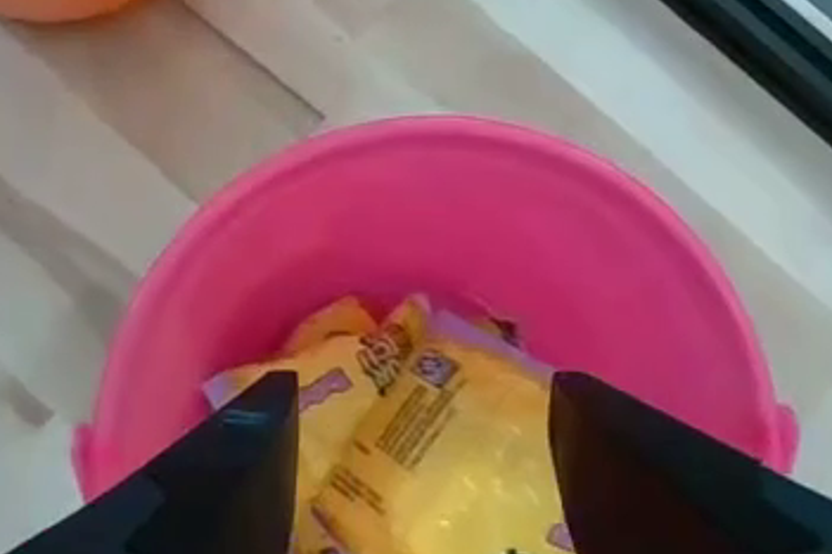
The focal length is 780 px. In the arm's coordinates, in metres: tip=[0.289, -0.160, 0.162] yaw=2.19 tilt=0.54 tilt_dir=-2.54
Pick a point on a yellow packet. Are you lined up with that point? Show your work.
Yellow packet: pixel (439, 512)
Spot straight below the gripper: (403, 419)
Gap right in the picture ≈ 0.009 m
Gap up in the picture ≈ -0.025 m
Picture right, in the arm's axes = (cos(yaw), sin(yaw)) = (cos(2.19), sin(2.19)) = (-0.580, 0.814)
Picture up, in the arm's axes = (-sin(yaw), cos(yaw)) = (-0.814, -0.580)
Move = gap right · picture right + gap up · picture up = 0.009 · (-0.580, 0.814) + (-0.025) · (-0.814, -0.580) = (0.015, 0.022) m
Target = tip + move = (0.289, -0.160) + (0.015, 0.022) = (0.304, -0.138) m
Distance to move = √(0.015² + 0.022²) = 0.027 m
Lined up (within 0.02 m)? 0.027 ≥ 0.02, so no
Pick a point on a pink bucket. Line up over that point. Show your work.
Pink bucket: pixel (465, 211)
Spot straight below the gripper: (403, 419)
Gap right in the picture ≈ 0.015 m
Gap up in the picture ≈ 0.054 m
Picture right, in the arm's axes = (cos(yaw), sin(yaw)) = (cos(2.19), sin(2.19)) = (-0.580, 0.814)
Picture up, in the arm's axes = (-sin(yaw), cos(yaw)) = (-0.814, -0.580)
Move = gap right · picture right + gap up · picture up = 0.015 · (-0.580, 0.814) + 0.054 · (-0.814, -0.580) = (-0.053, -0.019) m
Target = tip + move = (0.289, -0.160) + (-0.053, -0.019) = (0.236, -0.179) m
Distance to move = √((-0.053)² + (-0.019)²) = 0.056 m
Lined up already (within 0.02 m)? 0.056 ≥ 0.02, so no
